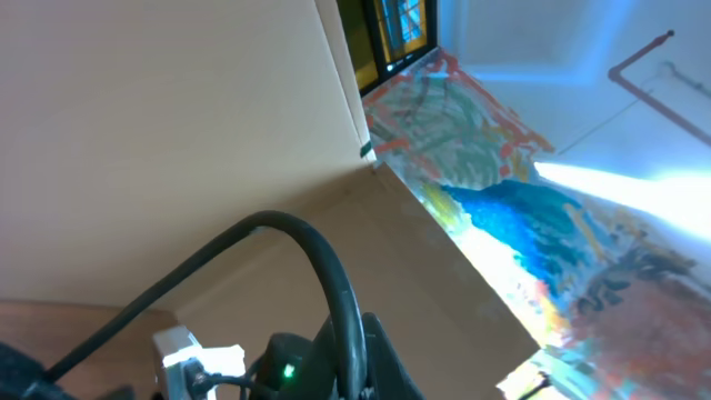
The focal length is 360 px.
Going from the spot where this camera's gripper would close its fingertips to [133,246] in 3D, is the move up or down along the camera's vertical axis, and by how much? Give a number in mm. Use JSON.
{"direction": "down", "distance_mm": 59}

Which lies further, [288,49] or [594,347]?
[594,347]

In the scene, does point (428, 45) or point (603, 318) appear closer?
point (603, 318)

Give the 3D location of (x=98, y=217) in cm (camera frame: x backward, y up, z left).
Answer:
(-61.8, -2.8, 44.7)

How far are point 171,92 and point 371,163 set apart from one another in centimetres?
63.4

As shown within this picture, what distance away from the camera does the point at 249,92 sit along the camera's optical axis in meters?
0.602

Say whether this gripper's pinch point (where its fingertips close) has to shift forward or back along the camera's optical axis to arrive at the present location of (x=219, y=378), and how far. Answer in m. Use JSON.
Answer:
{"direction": "forward", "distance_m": 0.169}

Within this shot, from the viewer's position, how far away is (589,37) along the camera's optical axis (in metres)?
2.204

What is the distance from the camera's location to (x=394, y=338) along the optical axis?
923 millimetres

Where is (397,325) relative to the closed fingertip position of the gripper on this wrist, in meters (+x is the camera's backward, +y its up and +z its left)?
(-0.839, -0.288, -0.107)

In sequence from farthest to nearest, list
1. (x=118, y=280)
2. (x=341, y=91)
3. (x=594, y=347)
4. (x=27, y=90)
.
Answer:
(x=594, y=347)
(x=118, y=280)
(x=341, y=91)
(x=27, y=90)

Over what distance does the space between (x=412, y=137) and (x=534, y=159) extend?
880 mm

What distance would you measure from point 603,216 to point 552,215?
11.87 inches

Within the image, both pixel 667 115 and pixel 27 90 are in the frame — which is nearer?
pixel 27 90

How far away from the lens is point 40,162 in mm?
484

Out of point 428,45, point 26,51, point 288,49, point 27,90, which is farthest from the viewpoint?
point 428,45

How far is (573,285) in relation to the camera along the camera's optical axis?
2.211 metres

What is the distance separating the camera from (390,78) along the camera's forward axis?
300.7cm

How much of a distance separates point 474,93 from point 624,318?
1.801 meters

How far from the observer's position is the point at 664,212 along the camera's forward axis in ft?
5.967

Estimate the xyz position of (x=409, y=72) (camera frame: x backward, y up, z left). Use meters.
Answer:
(-2.985, 1.064, -0.441)

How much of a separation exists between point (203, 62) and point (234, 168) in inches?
9.98

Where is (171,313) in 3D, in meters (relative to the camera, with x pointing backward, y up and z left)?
(-1.047, -0.330, 0.541)

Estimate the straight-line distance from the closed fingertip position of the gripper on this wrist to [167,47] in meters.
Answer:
0.503

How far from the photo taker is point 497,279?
7.589 ft

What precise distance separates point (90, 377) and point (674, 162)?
9.318ft

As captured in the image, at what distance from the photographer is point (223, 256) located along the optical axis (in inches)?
37.90
